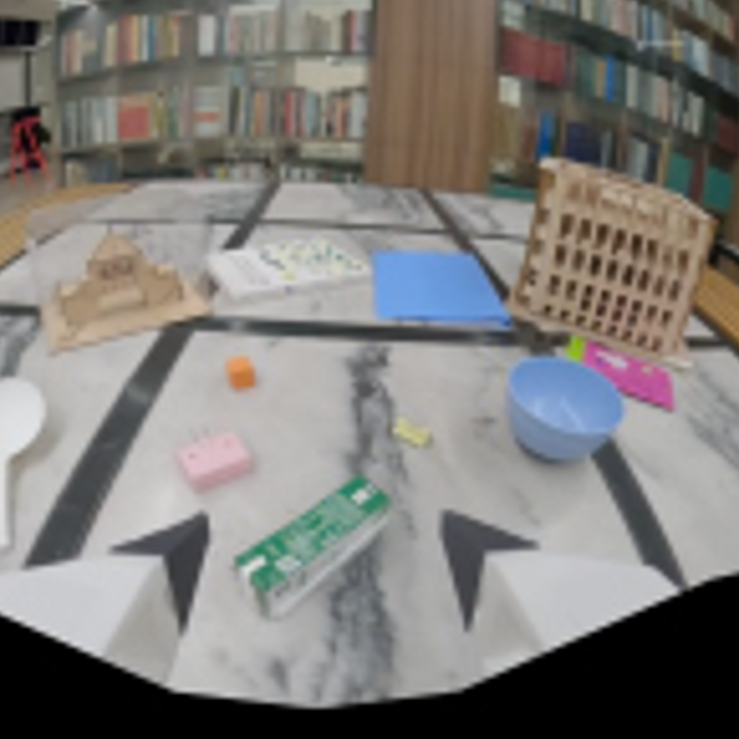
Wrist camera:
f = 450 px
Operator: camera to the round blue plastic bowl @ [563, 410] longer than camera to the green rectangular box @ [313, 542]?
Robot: Yes
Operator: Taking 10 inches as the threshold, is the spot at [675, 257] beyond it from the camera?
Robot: Yes
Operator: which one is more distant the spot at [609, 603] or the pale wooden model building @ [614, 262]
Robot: The pale wooden model building @ [614, 262]
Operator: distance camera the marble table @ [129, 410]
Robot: 47.3 centimetres
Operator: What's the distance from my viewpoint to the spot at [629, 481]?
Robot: 45.0 centimetres
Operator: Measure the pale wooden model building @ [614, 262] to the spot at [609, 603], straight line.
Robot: 75.1 centimetres
